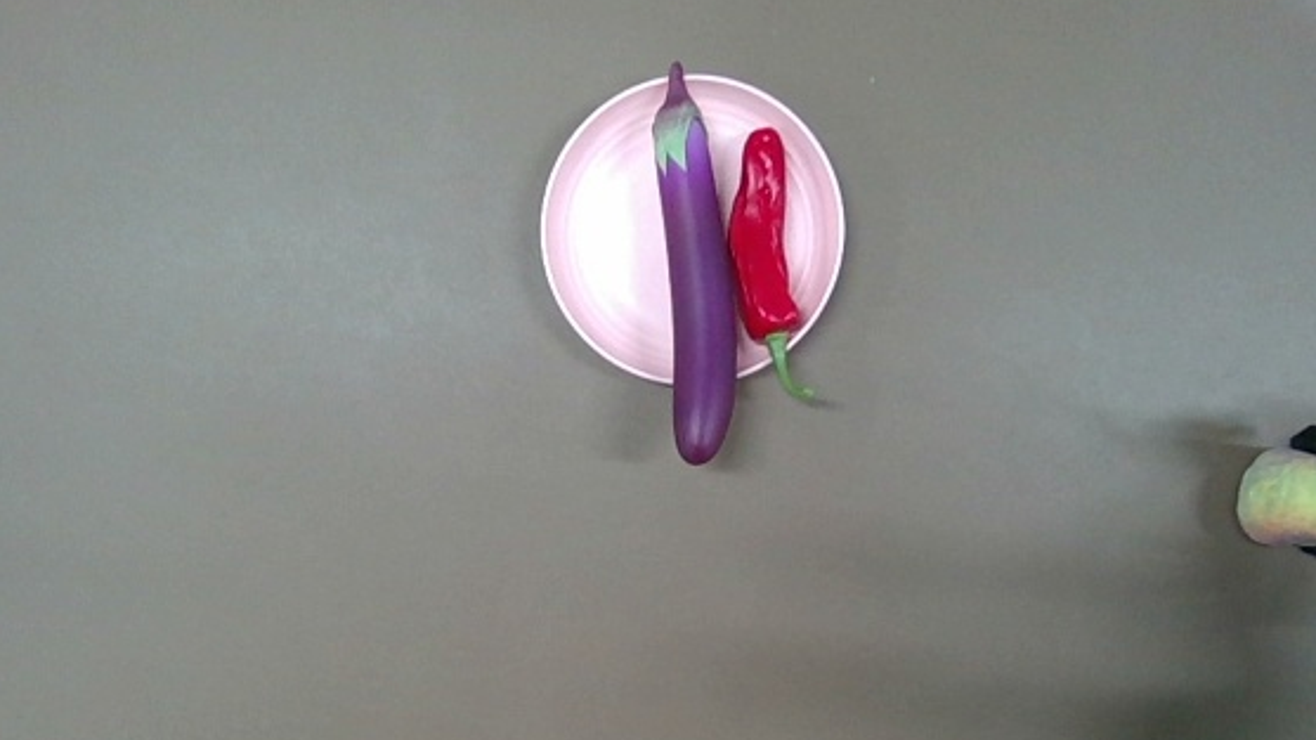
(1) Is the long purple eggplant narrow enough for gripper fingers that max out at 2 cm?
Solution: No.
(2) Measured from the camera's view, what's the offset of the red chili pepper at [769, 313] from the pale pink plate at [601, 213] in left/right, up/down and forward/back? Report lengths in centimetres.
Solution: Right by 10.9 cm / down by 7.3 cm / back by 3.1 cm.
